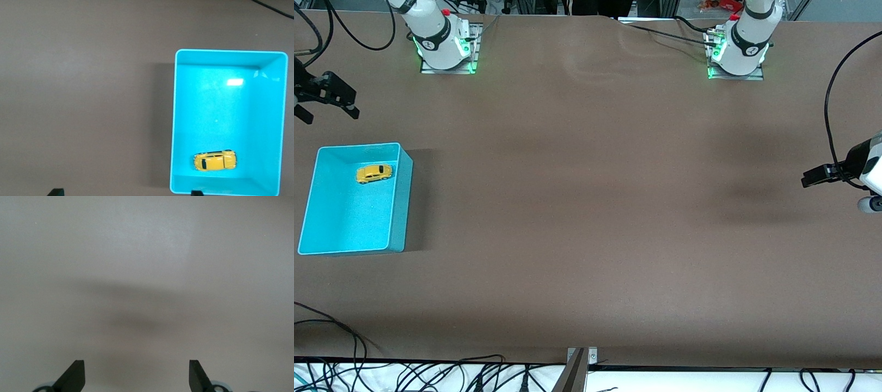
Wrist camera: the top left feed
need width of the bin at (226, 105)
Give it in centimetres. Leave out the unit.
24.9
